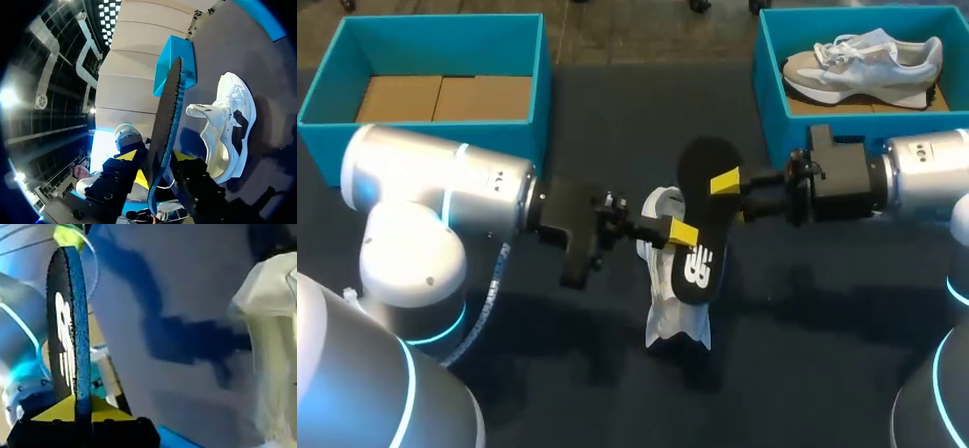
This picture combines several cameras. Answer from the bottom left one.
which is nearer, pixel [186, 313] or pixel [172, 225]
Answer:
pixel [172, 225]
Which is nearer to us in this shot, pixel [4, 338] or pixel [206, 329]?
Answer:
pixel [4, 338]
Pixel [18, 244] or pixel [147, 318], farther from camera?
Answer:
pixel [18, 244]
what is distance of pixel [141, 312] to the camera
Give it in cm. Leave out the unit.
Answer:
56.5
